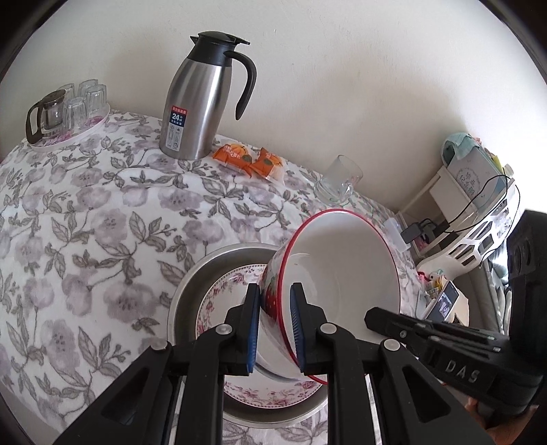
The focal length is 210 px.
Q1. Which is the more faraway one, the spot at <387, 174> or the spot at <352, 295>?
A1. the spot at <387, 174>

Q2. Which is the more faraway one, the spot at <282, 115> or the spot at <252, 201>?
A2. the spot at <282, 115>

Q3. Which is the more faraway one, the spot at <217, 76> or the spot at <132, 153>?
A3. the spot at <132, 153>

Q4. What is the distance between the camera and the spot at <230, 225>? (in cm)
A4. ~35.5cm

